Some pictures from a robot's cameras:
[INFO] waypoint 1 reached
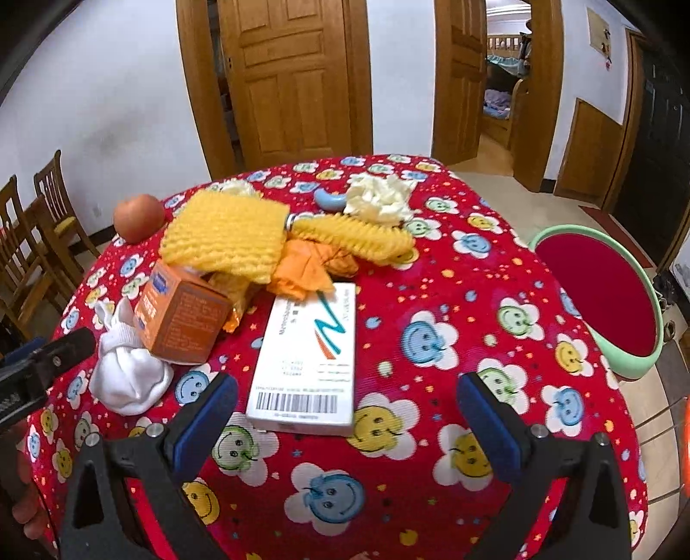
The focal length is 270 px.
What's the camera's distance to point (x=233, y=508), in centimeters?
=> 9.1
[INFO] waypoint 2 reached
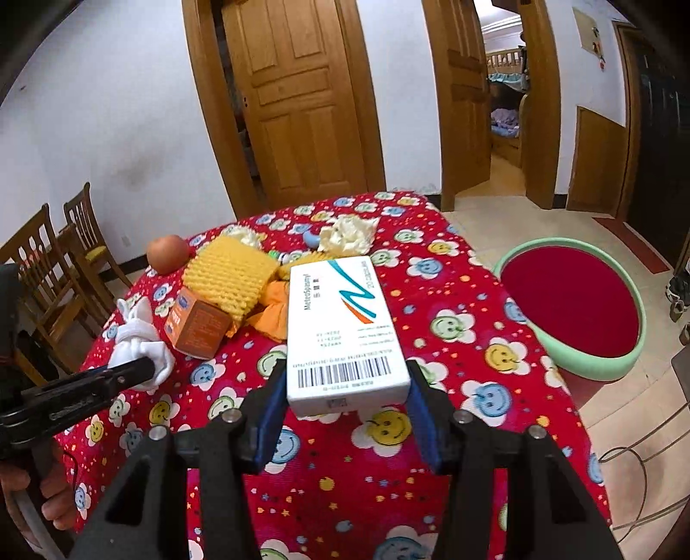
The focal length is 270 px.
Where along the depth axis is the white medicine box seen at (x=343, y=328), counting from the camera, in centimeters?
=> 11.7
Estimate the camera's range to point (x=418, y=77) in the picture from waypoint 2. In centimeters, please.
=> 101.7
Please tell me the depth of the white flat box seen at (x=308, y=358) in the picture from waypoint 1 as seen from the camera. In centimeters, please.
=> 12.7
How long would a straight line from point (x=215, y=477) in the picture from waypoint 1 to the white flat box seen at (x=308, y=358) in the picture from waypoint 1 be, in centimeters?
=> 8.4
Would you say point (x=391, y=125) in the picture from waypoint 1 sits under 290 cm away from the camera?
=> yes
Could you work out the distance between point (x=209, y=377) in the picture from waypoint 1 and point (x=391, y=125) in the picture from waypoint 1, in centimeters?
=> 150.8
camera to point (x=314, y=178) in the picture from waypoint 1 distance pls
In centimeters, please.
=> 32.3
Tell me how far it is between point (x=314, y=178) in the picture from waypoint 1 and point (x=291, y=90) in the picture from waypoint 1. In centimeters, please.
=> 145.7
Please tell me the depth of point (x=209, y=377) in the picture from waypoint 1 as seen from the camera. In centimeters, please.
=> 14.5
